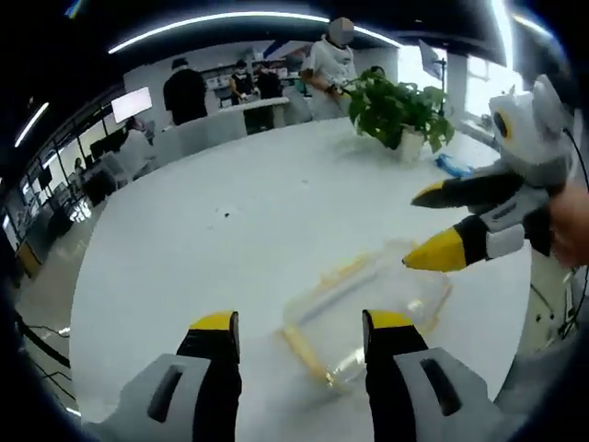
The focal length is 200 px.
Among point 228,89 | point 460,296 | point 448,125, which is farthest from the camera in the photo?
point 228,89

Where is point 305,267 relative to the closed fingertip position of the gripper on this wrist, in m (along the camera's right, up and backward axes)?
(0.009, -0.021, -0.165)

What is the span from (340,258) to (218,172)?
48.0cm

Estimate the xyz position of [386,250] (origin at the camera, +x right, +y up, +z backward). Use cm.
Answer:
(14.5, -5.0, -30.3)

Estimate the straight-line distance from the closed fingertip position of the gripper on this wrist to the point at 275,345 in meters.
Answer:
0.127

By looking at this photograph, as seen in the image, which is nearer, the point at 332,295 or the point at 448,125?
the point at 332,295

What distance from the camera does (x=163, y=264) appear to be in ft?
0.969

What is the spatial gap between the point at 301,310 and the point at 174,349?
0.190 metres

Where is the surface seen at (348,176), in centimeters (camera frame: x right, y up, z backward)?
(12.6, 11.7, -49.8)

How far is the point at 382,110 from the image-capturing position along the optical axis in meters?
0.478

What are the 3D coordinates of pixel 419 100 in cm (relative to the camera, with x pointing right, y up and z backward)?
(35.7, 36.1, -42.6)

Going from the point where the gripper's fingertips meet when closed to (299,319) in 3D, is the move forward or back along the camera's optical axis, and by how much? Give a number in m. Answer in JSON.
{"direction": "forward", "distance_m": 0.101}

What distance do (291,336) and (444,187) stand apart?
0.795ft

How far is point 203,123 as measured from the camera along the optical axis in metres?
0.765

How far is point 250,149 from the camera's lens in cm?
72.5

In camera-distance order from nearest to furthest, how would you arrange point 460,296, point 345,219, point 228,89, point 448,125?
point 460,296, point 345,219, point 448,125, point 228,89

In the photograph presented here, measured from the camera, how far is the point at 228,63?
3.132m

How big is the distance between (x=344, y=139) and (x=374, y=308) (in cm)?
70.6

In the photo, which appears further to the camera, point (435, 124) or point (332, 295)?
point (435, 124)

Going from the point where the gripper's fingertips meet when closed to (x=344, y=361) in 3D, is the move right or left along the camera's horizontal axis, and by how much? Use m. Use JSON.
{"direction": "right", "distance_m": 0.053}

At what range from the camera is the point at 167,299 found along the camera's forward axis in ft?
0.789

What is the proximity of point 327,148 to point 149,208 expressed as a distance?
24.73 inches

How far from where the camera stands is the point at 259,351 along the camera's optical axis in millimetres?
191

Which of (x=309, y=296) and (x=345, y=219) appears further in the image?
(x=345, y=219)

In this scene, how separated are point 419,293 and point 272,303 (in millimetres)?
212

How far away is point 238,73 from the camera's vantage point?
288.1cm

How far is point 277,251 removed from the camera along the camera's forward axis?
12.41 inches
